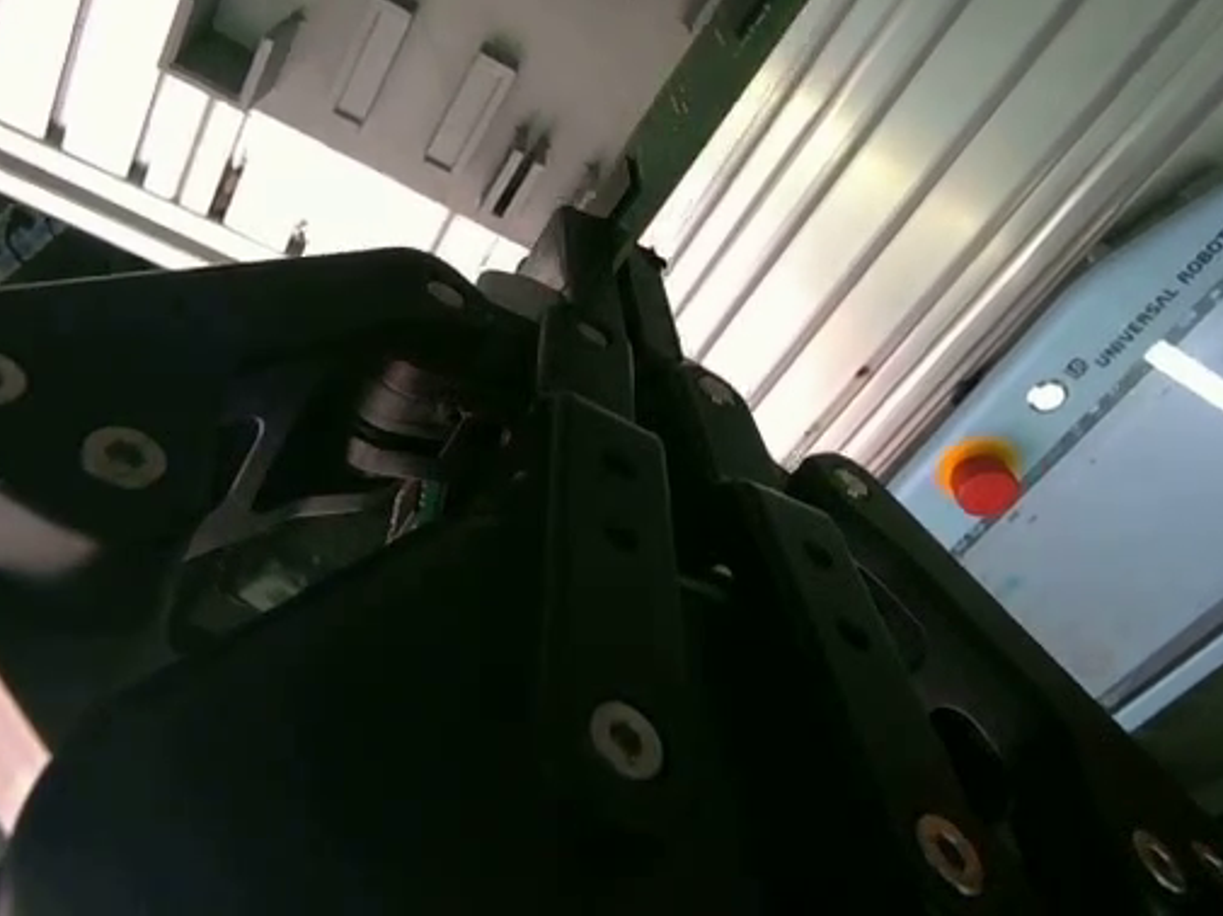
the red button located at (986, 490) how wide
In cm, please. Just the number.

3.1

